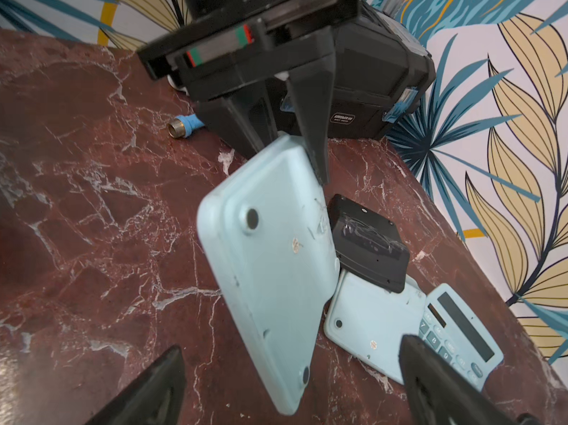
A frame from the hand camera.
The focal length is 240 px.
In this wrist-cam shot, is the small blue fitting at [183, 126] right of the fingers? No
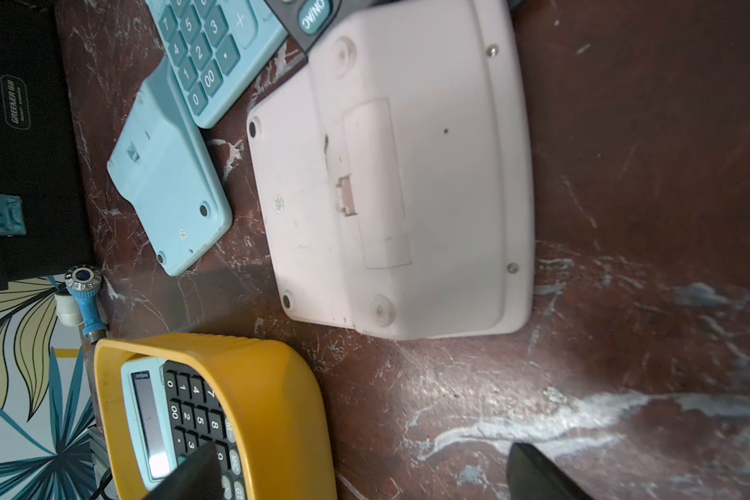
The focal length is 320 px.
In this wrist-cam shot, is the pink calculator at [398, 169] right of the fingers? Yes
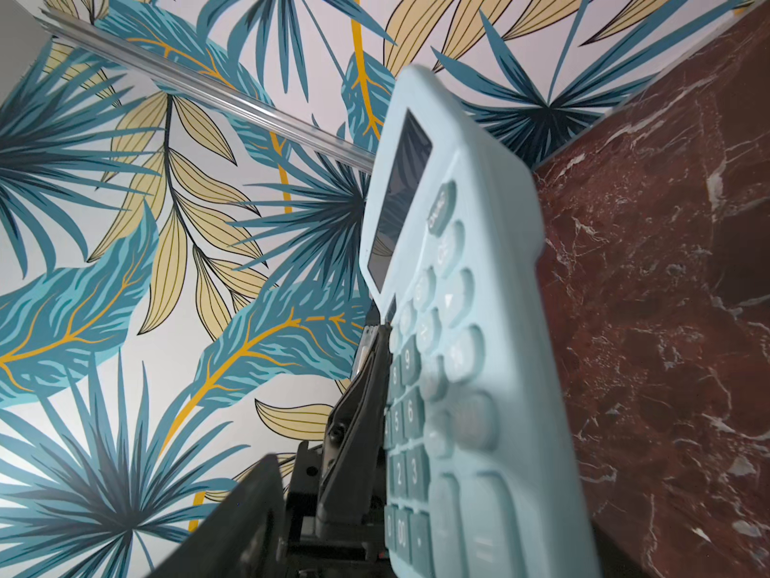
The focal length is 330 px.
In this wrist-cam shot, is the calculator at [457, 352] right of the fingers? Yes
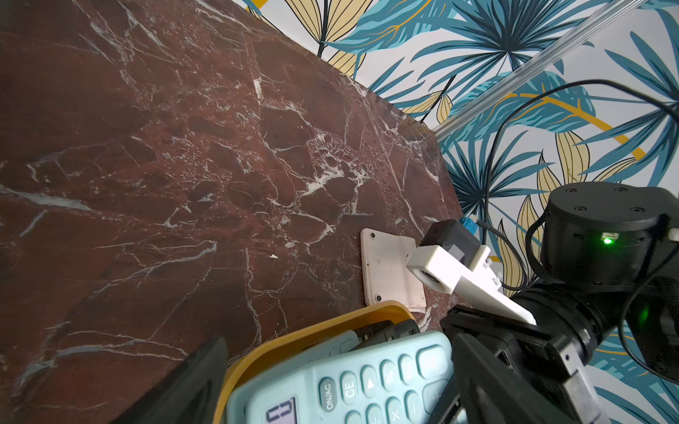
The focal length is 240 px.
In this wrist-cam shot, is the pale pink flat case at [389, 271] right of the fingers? Yes
